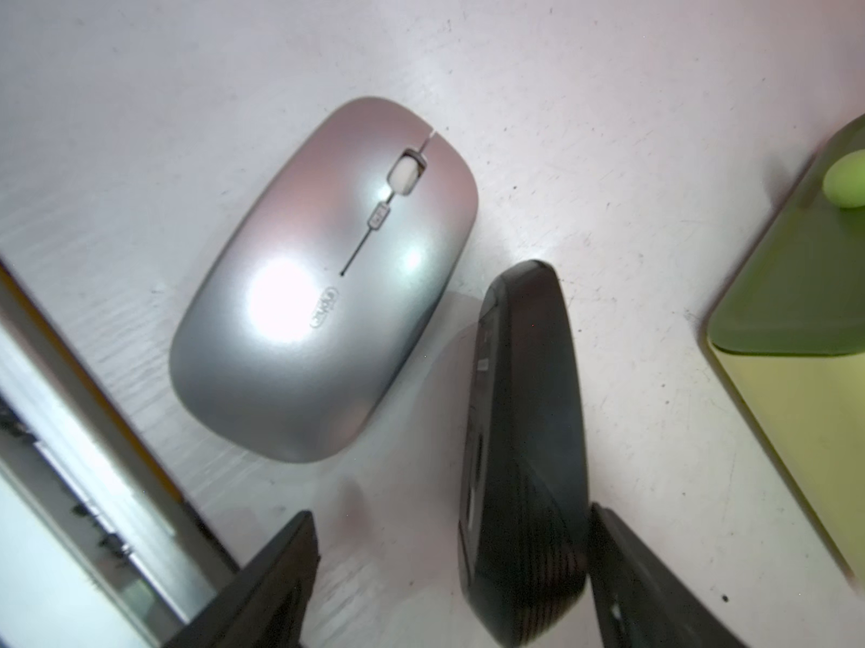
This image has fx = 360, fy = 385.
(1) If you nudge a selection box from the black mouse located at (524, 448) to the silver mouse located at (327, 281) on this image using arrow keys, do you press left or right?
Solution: left
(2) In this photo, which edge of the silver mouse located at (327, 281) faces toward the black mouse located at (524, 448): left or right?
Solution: right
